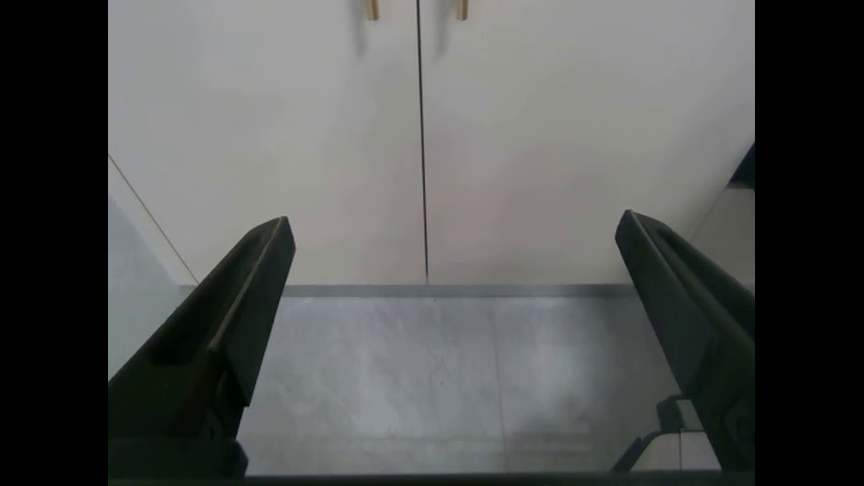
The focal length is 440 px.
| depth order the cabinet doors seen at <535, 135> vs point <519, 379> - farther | Point <519, 379> |
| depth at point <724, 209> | 592 mm |
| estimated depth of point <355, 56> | 434 mm |
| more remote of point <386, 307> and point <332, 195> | Point <386, 307> |
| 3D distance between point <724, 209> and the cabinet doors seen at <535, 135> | 303 mm |
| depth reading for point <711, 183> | 556 mm |
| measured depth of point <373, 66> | 442 mm |
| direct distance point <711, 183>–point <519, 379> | 405 mm |
